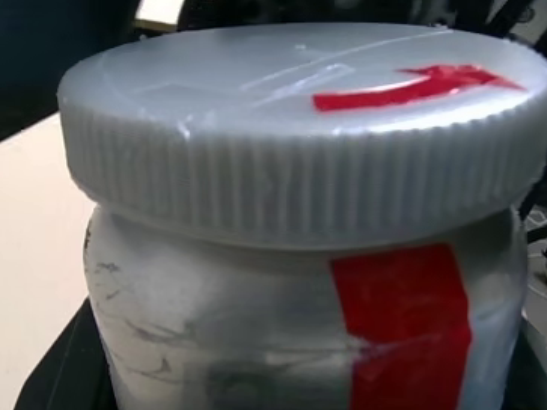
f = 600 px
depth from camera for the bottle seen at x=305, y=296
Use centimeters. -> 6.8
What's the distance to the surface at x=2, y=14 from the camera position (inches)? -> 3.3
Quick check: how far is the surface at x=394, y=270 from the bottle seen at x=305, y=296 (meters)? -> 0.011
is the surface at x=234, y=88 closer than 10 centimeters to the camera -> Yep.
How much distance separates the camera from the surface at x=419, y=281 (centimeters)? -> 6.8
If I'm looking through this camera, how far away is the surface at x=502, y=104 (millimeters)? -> 66
